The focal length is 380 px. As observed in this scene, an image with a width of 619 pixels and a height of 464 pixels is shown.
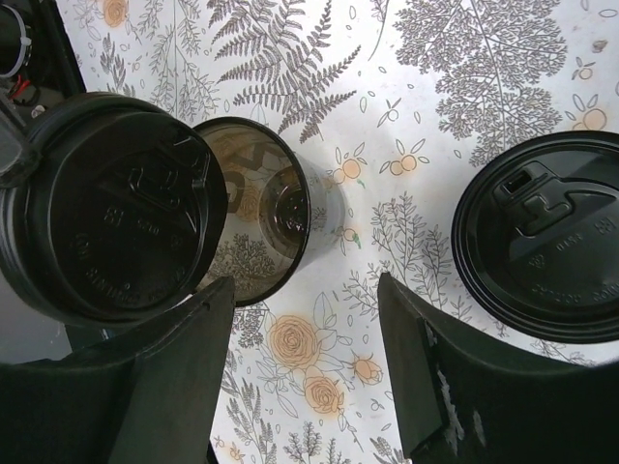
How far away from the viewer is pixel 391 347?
5.04 inches

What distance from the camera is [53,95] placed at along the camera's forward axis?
0.357 meters

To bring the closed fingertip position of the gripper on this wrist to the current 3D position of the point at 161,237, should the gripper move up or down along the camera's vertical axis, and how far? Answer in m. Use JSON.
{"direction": "up", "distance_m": 0.019}

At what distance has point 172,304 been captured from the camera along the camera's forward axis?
0.153 meters

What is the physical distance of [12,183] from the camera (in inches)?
4.27

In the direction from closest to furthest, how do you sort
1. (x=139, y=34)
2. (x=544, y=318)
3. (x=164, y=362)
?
(x=164, y=362) → (x=544, y=318) → (x=139, y=34)

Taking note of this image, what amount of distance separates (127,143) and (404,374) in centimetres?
11.6

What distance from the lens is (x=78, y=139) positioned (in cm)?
11.8

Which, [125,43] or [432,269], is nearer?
[432,269]

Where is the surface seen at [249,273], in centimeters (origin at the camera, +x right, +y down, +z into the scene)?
(-4.5, 2.8, 28.4)

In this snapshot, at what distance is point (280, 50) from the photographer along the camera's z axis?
0.264 m

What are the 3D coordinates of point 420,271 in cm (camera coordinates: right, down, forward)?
(6.8, 2.2, 23.4)

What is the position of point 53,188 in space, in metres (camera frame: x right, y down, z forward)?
(-0.076, -0.014, 0.111)

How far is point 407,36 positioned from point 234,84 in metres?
0.127

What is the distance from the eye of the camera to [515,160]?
0.180 m

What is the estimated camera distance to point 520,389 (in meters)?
0.050

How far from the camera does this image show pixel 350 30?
24.3cm

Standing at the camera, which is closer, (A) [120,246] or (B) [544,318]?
(A) [120,246]

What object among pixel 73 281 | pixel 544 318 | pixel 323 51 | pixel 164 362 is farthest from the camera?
pixel 323 51

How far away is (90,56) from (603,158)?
39.3cm

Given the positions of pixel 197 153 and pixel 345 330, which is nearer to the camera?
pixel 197 153

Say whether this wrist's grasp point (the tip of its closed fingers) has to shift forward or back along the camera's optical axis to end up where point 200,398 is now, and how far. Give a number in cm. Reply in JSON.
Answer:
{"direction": "back", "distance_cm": 4.5}

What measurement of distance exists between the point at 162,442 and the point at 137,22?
344mm

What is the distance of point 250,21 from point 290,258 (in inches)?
6.82

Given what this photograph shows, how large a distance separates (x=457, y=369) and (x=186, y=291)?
0.386 feet

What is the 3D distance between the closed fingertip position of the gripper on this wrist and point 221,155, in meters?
0.090

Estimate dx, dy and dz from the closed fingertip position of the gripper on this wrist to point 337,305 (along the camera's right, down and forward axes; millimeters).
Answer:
(20, 28, 109)
